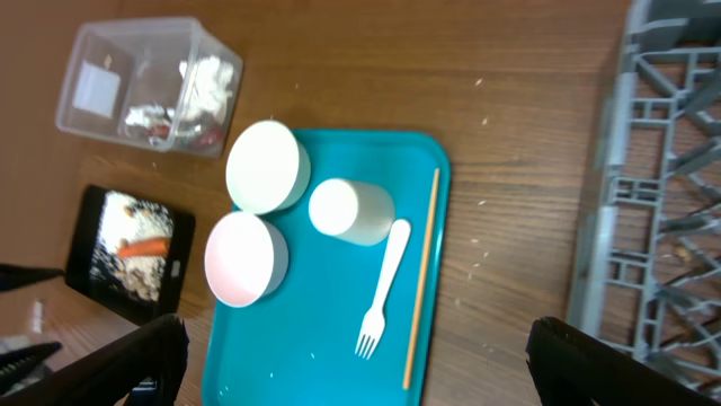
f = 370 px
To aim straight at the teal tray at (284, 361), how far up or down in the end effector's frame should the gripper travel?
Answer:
31 centimetres down.
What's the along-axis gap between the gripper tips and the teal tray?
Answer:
27 centimetres.
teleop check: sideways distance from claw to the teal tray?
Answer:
9 centimetres to the left.
